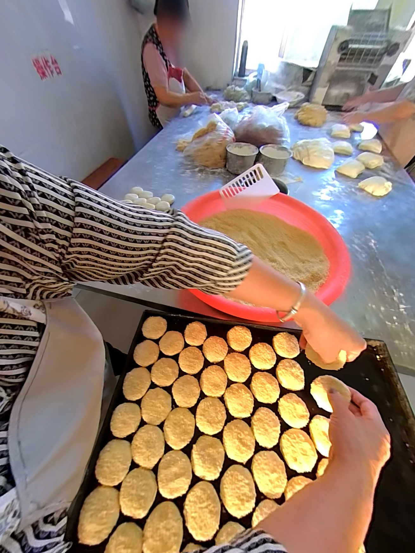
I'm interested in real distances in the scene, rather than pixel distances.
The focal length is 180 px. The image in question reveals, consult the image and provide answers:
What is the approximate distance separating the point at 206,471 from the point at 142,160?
1.258m

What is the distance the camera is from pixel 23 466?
0.155 metres

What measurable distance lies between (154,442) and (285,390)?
0.286 metres

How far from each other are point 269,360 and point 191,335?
7.51 inches

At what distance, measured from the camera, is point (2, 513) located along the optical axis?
0.128 m

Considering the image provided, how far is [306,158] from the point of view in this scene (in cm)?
92.9

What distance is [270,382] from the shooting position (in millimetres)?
385

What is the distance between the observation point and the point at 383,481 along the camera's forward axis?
12.82 inches

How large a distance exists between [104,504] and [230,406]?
25.0 centimetres

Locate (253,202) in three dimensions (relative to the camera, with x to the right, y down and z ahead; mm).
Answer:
(150, -238, 569)

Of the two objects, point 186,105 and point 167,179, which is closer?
point 167,179

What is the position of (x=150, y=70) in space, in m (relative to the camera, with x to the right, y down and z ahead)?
(-0.383, -1.386, 1.187)

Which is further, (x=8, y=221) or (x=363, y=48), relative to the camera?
(x=363, y=48)

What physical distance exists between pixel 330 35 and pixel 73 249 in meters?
2.276

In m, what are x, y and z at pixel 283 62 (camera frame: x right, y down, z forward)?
(0.643, -1.821, 1.500)

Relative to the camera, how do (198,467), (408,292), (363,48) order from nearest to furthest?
(198,467) → (408,292) → (363,48)

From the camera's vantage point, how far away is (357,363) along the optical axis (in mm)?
420

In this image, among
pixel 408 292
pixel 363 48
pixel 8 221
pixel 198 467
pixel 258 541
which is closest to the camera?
pixel 8 221

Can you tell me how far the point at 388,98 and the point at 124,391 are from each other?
214.7cm

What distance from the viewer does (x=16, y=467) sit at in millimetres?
153

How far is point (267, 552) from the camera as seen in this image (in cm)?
17.5

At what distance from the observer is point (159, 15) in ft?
4.193

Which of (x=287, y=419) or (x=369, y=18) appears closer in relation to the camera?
(x=287, y=419)
